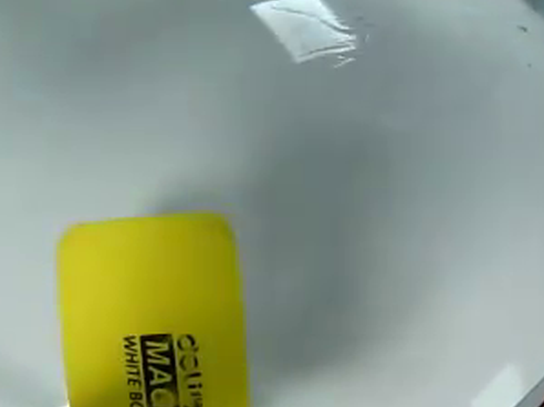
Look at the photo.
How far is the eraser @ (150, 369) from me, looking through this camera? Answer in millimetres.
approx. 85 millimetres
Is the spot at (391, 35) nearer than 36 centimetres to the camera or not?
yes
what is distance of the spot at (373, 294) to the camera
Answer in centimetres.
approx. 19 centimetres
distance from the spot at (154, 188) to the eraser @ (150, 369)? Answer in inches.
approx. 4 inches
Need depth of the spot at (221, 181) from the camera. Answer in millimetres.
approx. 189 millimetres
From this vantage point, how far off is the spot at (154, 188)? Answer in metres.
approx. 0.18 metres
